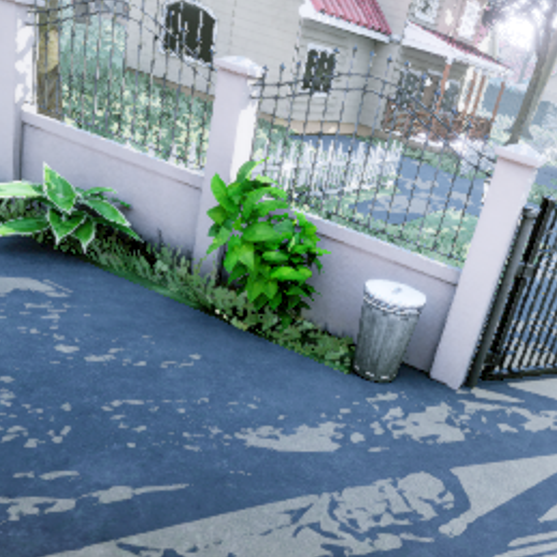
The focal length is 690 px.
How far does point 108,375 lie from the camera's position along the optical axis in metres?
6.31

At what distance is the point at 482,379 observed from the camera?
7.61 m

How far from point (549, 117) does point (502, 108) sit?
5.71m

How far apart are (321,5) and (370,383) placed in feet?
50.9

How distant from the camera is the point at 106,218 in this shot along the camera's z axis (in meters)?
8.70

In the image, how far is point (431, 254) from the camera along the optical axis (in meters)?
12.2

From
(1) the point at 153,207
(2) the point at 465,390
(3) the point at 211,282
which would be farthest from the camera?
(1) the point at 153,207

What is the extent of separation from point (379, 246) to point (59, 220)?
3.68m

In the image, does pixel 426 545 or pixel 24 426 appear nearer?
pixel 426 545

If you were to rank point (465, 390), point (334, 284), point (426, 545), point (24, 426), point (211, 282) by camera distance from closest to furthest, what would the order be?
point (426, 545) < point (24, 426) < point (465, 390) < point (334, 284) < point (211, 282)

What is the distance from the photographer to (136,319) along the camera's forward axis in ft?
24.8

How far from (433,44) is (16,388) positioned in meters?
21.2

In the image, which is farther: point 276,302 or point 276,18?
point 276,18

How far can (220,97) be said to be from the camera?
831 centimetres

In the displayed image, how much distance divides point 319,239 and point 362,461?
114 inches

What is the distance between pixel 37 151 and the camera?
1010cm

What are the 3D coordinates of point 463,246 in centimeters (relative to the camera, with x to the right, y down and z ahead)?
(374, -60, 1361)

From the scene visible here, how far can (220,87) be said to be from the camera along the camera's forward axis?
27.2 ft

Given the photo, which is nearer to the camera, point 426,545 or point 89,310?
point 426,545

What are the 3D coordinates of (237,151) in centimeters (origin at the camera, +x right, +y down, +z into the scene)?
(-39, -137, 842)

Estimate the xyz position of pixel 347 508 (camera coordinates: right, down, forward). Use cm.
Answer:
(52, 175, 498)

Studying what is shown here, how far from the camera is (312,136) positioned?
72.2 feet

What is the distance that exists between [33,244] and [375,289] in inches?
173
